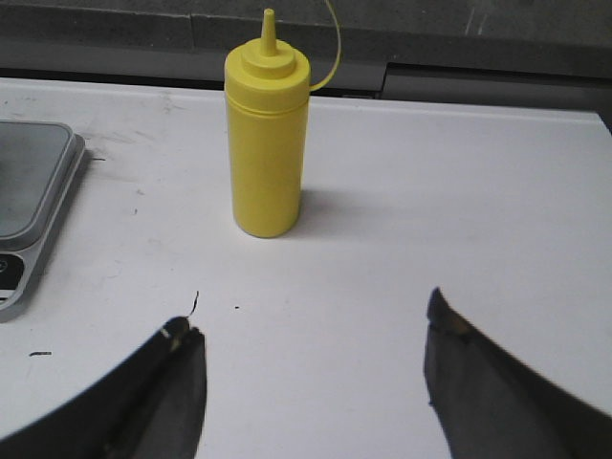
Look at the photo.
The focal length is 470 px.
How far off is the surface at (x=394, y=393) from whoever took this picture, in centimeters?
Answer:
~35.5 centimeters.
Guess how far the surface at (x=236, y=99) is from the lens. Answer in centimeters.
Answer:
~32.7 centimeters.
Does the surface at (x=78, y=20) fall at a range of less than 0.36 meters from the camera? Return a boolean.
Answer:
False
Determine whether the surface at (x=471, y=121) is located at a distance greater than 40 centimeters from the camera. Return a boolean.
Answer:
True
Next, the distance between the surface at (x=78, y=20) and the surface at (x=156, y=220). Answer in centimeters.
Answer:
~24.2 centimeters.
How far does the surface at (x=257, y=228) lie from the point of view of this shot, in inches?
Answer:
~16.8 inches.
